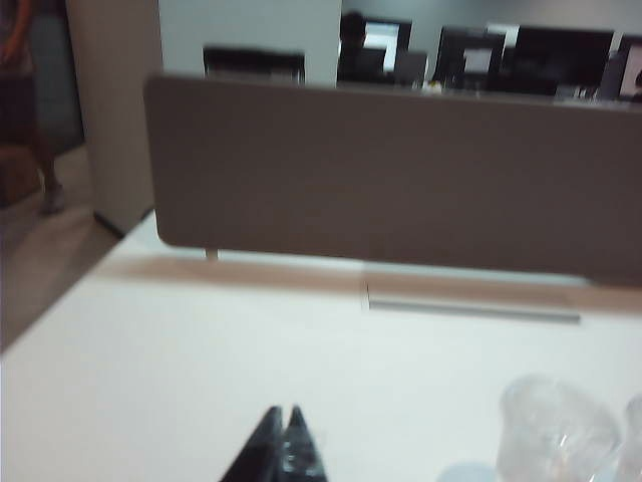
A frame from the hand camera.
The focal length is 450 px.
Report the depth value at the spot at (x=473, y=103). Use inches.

Close to 30.7 in.

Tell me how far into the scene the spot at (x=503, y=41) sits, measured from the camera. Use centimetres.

Depth: 362.3 cm.

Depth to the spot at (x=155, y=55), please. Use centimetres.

189.5 cm.

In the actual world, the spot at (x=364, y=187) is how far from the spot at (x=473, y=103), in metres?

roughly 0.235 m

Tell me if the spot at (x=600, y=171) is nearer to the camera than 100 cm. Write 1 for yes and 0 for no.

1

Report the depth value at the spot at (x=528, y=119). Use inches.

31.0 in or so.

